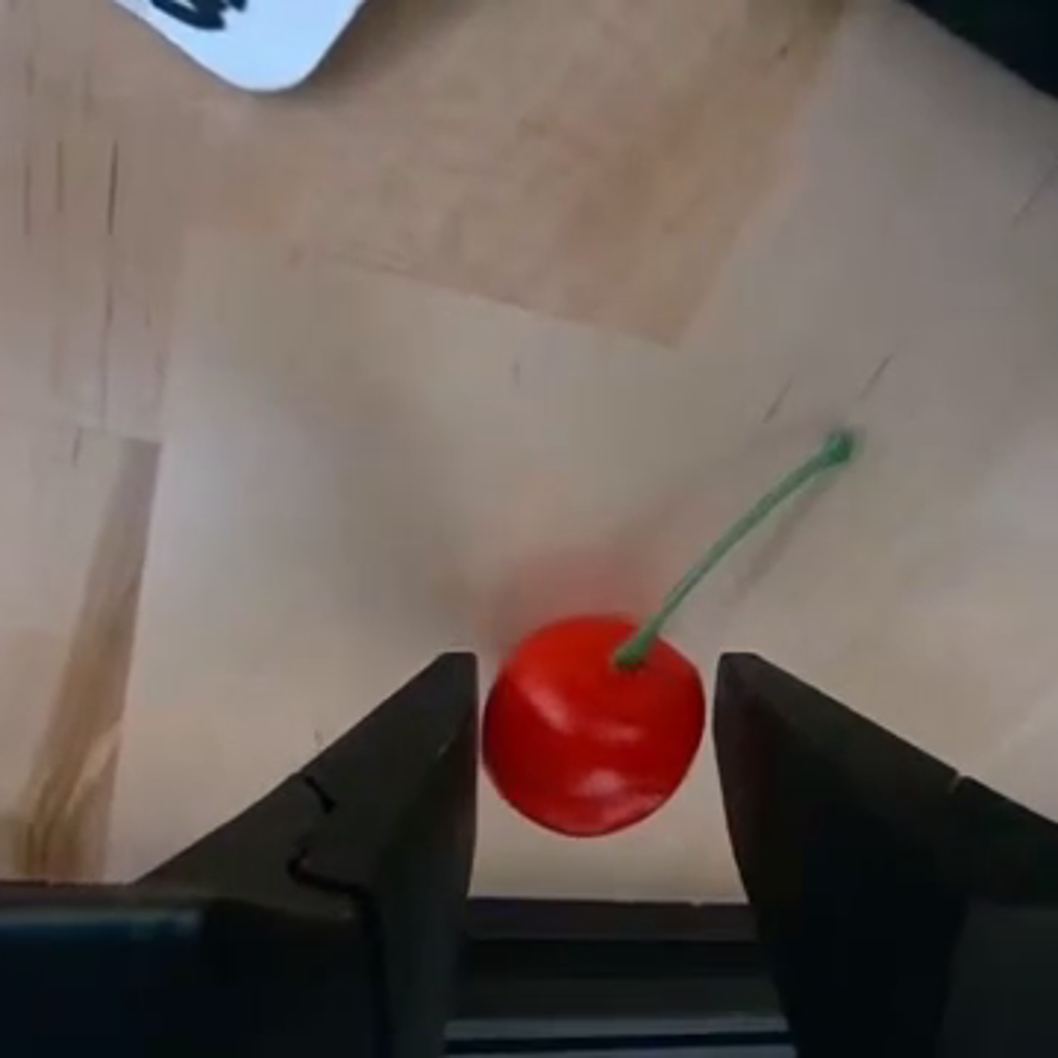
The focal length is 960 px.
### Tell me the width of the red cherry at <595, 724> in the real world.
2.3 centimetres.

